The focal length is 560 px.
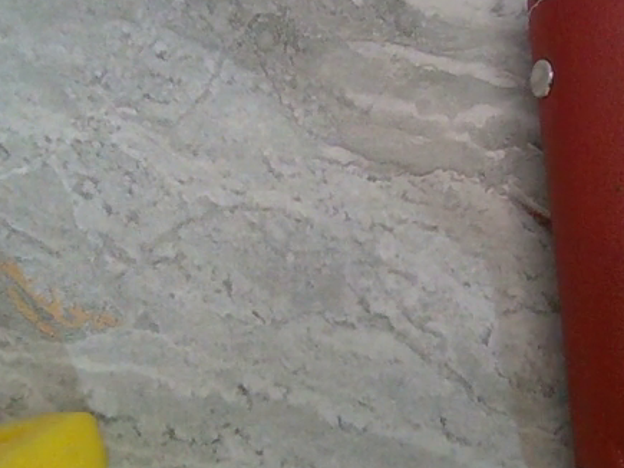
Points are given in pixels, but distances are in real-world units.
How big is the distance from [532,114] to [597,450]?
2.44 inches

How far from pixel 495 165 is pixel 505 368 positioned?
0.124 ft

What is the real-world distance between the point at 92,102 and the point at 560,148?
3.26 inches

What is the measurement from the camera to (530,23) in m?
0.10

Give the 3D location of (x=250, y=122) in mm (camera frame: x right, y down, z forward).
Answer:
(-11, -20, 103)

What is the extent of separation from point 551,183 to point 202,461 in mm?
79

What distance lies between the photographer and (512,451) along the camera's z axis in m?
0.10

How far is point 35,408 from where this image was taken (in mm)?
99

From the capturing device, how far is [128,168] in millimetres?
102

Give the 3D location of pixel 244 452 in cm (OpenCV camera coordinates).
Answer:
(-1.2, 3.8, 9.9)

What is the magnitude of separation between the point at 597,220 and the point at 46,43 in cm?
10.0

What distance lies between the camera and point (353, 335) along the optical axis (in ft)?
0.33

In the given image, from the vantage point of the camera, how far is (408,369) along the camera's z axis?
101 mm

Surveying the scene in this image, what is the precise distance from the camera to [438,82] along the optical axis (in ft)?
0.34

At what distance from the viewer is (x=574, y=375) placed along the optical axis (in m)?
0.10

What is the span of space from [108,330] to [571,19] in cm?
9.5

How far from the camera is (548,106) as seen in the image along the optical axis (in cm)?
9.7

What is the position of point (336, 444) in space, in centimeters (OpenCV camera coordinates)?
(0.4, 3.7, 10.0)
